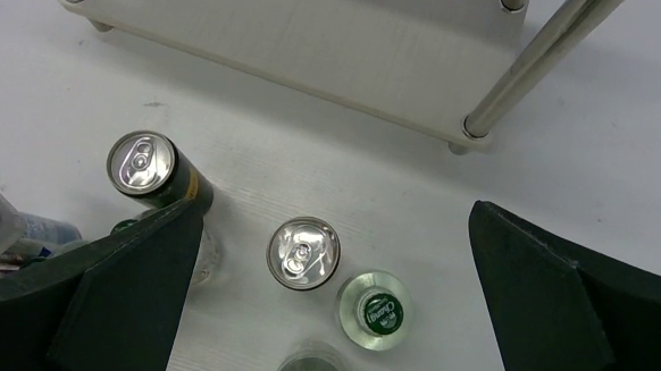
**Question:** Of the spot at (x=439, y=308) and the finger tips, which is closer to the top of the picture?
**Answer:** the finger tips

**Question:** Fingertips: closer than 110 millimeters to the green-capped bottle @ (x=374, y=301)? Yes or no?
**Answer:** no

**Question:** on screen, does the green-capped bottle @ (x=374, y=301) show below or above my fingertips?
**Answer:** below

